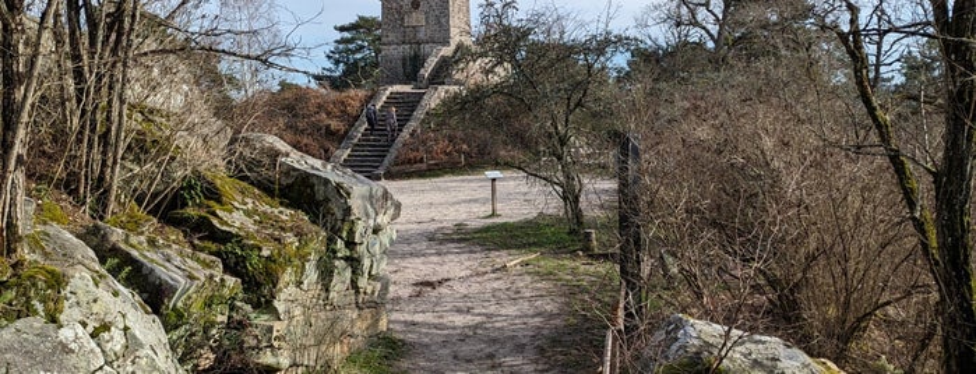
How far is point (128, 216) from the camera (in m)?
6.781
